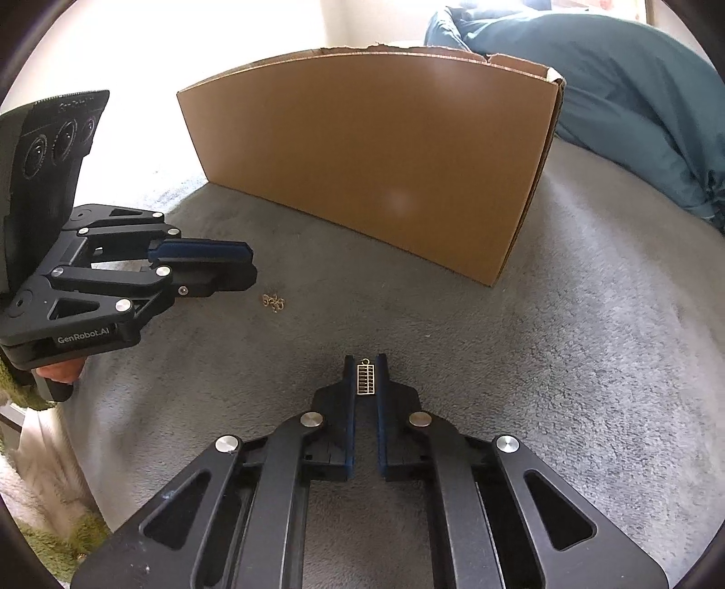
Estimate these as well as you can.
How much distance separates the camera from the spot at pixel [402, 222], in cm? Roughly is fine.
approx. 14 cm
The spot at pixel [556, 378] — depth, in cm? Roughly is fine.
approx. 10 cm
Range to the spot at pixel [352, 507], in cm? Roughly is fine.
approx. 8 cm
